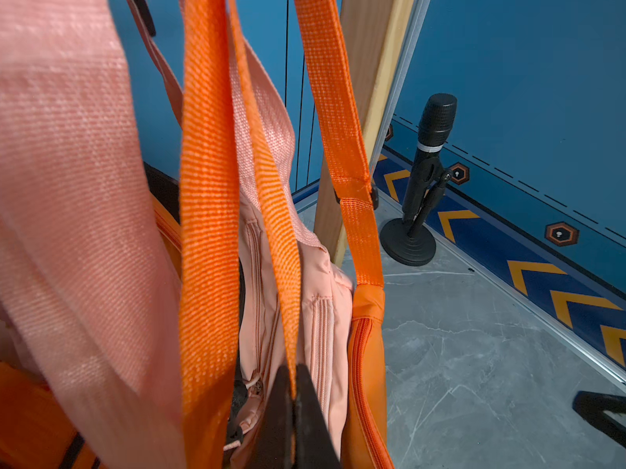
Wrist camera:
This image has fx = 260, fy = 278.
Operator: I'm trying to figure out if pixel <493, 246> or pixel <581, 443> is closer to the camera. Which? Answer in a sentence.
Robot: Of the two, pixel <493, 246> and pixel <581, 443>, the one nearest the camera is pixel <581, 443>.
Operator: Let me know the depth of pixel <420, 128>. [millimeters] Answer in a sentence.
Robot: Pixel <420, 128> has a depth from the camera of 404 millimetres.
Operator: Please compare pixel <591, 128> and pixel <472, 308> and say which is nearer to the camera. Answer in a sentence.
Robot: In this photo, of pixel <591, 128> and pixel <472, 308>, the one closer to the camera is pixel <591, 128>.
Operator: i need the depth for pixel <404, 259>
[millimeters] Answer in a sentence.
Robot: Looking through the camera, pixel <404, 259> is about 549 millimetres away.
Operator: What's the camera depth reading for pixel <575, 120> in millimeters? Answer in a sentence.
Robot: Along the camera's viewing axis, pixel <575, 120> is 422 millimetres out.
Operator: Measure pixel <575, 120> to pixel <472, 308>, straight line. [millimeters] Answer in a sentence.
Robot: The Euclidean distance from pixel <575, 120> to pixel <472, 308> measures 317 millimetres.
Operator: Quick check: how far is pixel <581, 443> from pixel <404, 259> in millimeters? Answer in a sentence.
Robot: The distance from pixel <581, 443> to pixel <404, 259> is 332 millimetres.
